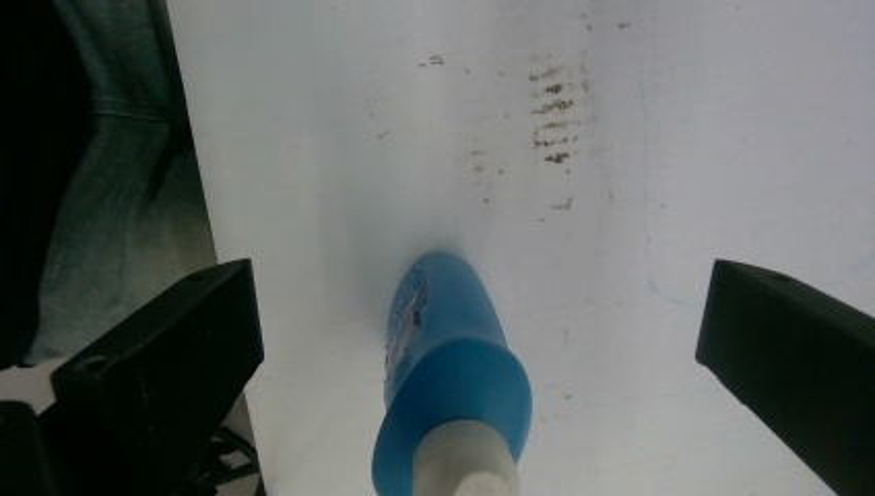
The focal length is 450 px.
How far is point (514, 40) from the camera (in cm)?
29.0
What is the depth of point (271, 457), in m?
0.333
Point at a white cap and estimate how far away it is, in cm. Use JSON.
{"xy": [463, 459], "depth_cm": 12.8}
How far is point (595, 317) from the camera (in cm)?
32.7
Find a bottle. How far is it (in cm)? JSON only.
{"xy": [455, 428], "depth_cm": 14.1}
